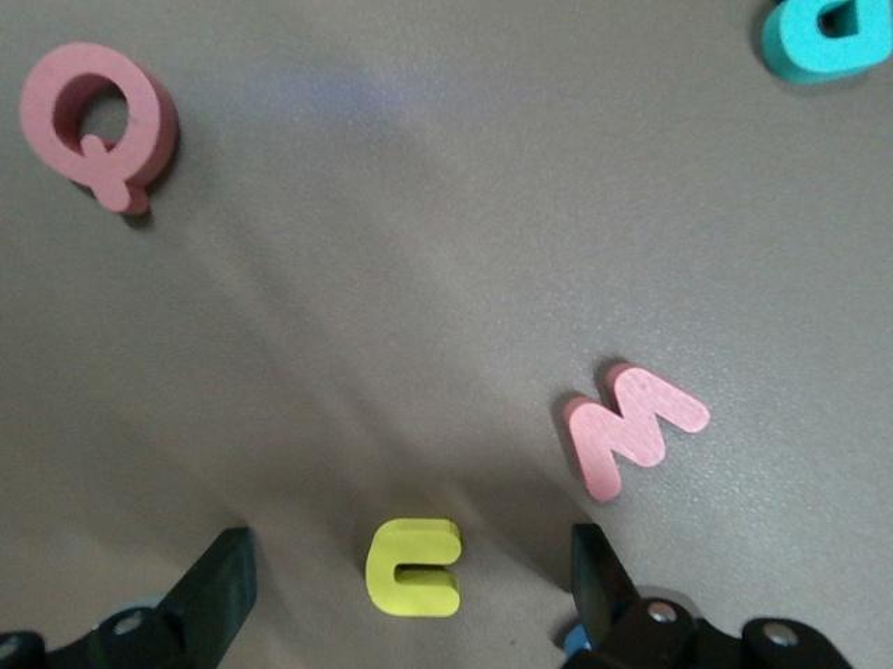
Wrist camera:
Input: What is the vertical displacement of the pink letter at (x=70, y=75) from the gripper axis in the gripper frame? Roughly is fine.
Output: I'd say 12 centimetres up.
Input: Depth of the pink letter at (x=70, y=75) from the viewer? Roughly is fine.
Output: Approximately 13 centimetres.
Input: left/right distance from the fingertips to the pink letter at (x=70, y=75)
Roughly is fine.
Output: Approximately 8 centimetres left.
